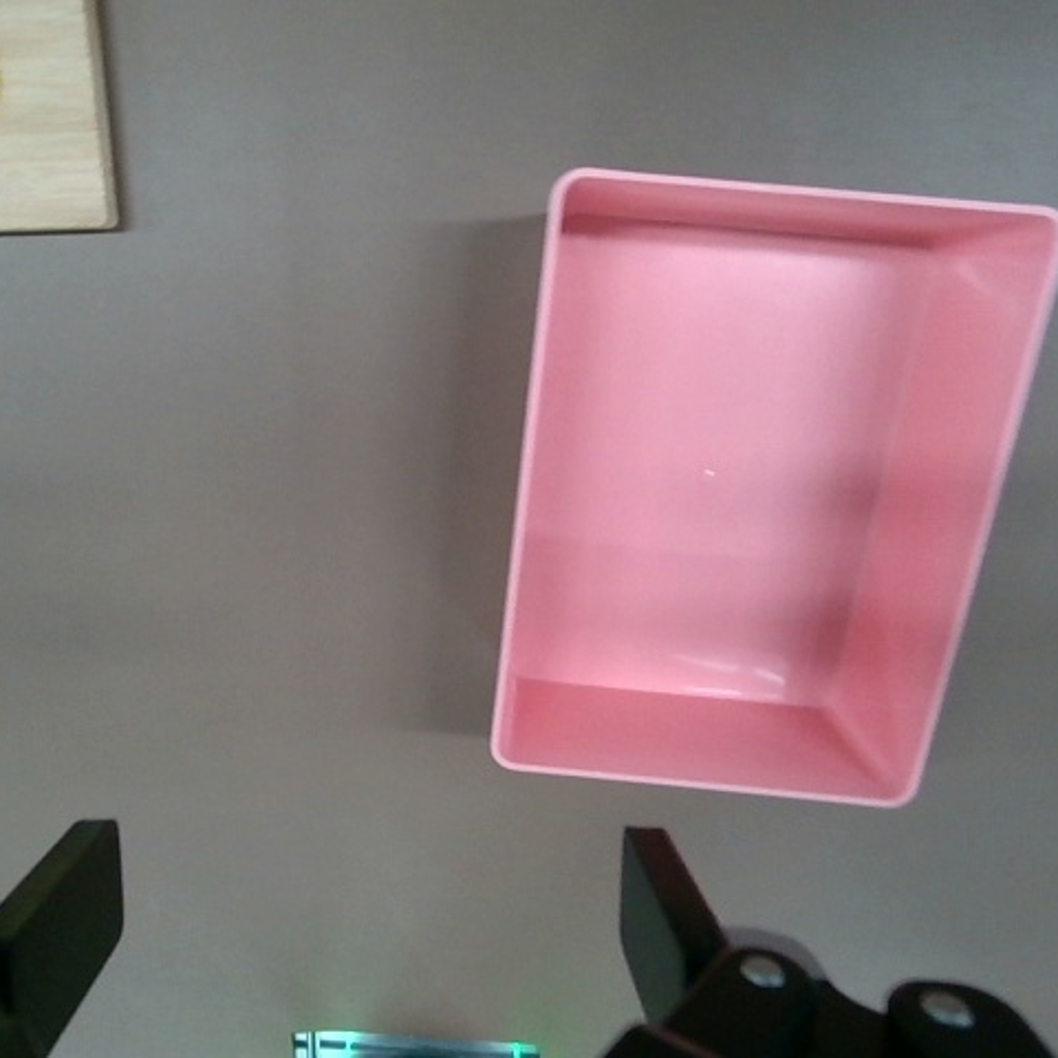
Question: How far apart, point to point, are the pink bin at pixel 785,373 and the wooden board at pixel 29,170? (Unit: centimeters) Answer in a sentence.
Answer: Between the pink bin at pixel 785,373 and the wooden board at pixel 29,170, the distance is 46.5 cm.

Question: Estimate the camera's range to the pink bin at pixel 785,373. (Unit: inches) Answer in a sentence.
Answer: From the viewpoint of this photo, the pink bin at pixel 785,373 is 20.2 in away.

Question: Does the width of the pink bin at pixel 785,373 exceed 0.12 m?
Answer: yes

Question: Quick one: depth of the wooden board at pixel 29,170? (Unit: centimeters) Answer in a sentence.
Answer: The wooden board at pixel 29,170 lies at roughly 49.7 cm from the camera.

